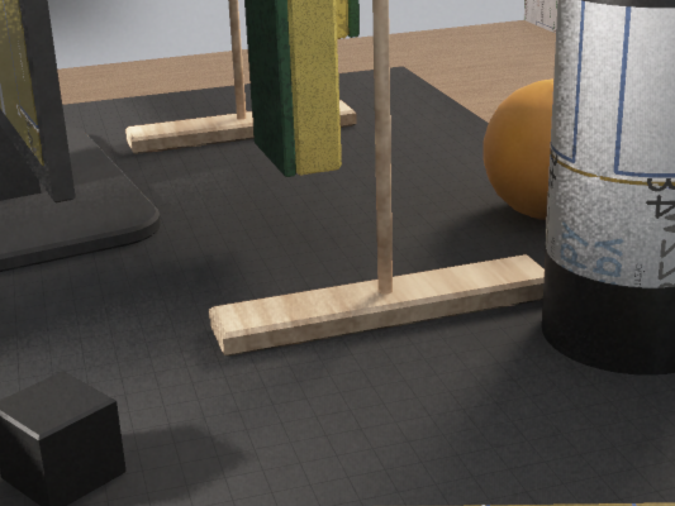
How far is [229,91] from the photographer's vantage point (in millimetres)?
865

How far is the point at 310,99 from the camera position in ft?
1.70

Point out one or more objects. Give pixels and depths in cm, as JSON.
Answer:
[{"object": "sponge", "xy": [293, 65], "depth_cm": 51.1}, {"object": "monitor", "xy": [0, 199], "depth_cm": 62.6}, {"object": "cube", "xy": [57, 440], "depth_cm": 36.3}]

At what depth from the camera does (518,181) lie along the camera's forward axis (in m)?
0.57

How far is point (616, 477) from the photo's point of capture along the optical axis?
0.38 m

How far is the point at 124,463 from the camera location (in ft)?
1.28

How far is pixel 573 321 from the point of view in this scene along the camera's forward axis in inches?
17.74

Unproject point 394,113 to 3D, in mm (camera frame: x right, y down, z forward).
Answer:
(42, -103, 794)

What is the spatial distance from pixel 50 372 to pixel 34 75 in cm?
14.8

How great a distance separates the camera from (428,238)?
1.903 feet

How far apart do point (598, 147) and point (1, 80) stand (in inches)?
9.50

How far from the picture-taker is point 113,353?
474 millimetres

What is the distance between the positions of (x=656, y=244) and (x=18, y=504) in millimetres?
258

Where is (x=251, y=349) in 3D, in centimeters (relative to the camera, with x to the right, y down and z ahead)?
(-3.8, 4.2, 46.9)
